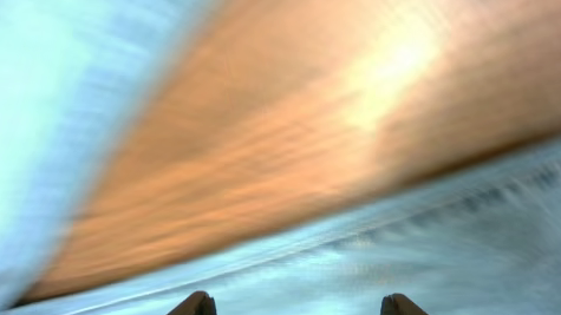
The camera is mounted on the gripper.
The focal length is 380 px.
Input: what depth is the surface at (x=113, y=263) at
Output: 28.3 cm
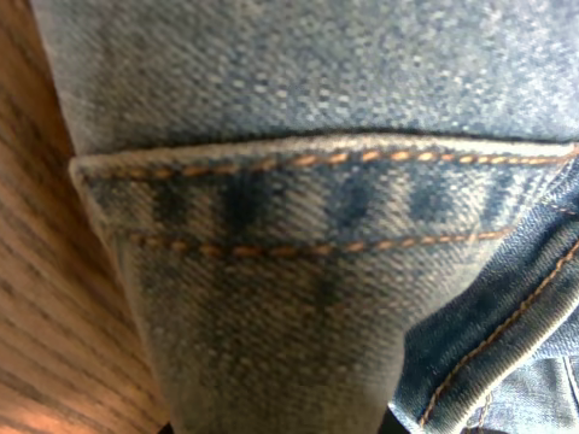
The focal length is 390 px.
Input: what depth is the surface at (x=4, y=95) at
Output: 6.0 cm
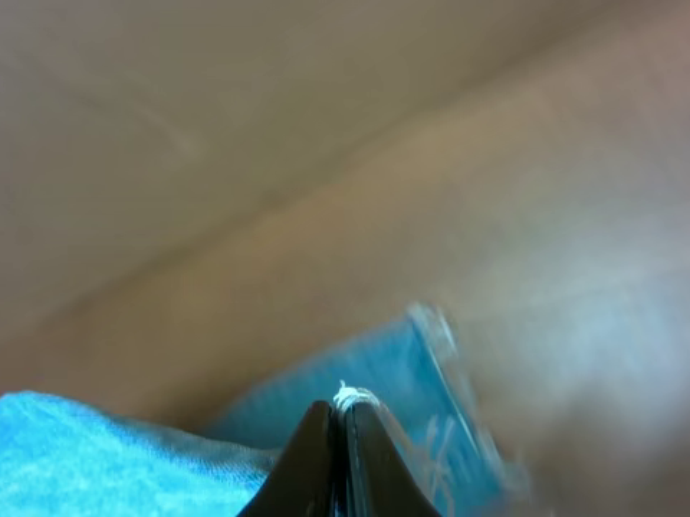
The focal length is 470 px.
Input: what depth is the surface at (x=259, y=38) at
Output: 24.8 cm
